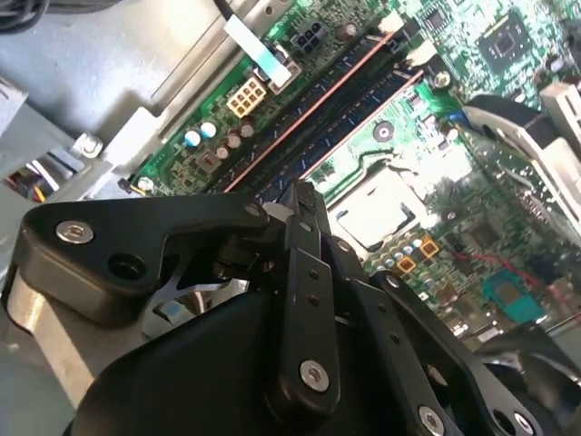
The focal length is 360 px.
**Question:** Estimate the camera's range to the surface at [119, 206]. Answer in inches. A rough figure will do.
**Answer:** About 3 inches.

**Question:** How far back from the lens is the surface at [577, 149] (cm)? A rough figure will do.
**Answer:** About 20 centimeters.

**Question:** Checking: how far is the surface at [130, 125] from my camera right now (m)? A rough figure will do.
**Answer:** About 0.20 meters.

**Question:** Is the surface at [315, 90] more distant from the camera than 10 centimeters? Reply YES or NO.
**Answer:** YES.

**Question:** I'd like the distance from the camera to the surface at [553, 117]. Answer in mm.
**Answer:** About 197 millimeters.

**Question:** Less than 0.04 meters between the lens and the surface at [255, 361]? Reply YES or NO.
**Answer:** NO.

